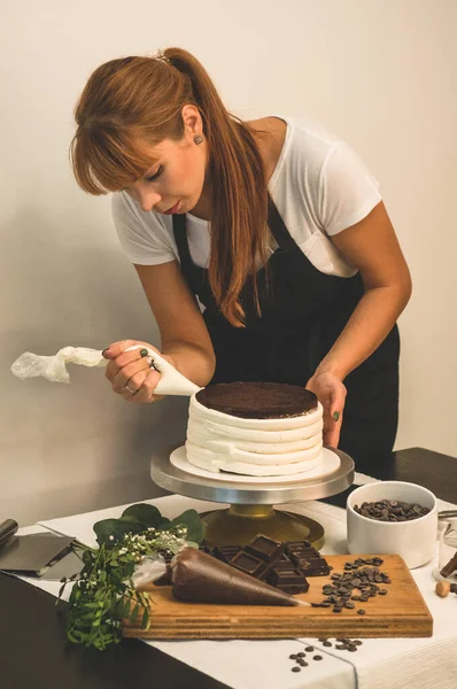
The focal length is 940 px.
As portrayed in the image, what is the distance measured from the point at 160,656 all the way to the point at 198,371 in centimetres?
91

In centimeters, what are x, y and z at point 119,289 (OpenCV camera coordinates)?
(-27, -13, 230)

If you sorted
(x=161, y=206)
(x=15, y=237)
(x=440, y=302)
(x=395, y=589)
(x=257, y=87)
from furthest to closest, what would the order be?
(x=440, y=302)
(x=257, y=87)
(x=15, y=237)
(x=161, y=206)
(x=395, y=589)

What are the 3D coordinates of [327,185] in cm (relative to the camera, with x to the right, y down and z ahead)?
(20, -32, 186)

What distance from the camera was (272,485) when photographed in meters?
1.42

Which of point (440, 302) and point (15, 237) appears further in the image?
point (440, 302)

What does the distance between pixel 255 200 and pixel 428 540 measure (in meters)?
0.76

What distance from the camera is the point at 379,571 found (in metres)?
1.32

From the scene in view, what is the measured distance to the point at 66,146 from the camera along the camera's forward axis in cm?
215

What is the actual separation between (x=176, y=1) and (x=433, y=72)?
3.29 feet

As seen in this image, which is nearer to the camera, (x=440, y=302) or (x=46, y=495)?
(x=46, y=495)

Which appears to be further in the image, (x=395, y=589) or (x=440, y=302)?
(x=440, y=302)

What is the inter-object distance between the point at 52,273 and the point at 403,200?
4.02 ft

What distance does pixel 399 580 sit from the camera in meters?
1.29

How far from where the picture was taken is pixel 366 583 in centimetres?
128

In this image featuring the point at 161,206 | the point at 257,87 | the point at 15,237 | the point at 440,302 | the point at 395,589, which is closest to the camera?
the point at 395,589

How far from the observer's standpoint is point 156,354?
170 centimetres

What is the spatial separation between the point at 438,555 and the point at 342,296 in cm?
79

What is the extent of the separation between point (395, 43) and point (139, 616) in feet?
6.98

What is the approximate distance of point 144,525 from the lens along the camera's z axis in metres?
1.45

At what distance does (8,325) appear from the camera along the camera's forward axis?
83.0 inches

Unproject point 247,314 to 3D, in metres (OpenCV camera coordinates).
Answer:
(0.04, -0.07, 2.10)

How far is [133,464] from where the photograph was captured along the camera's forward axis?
2.40 metres
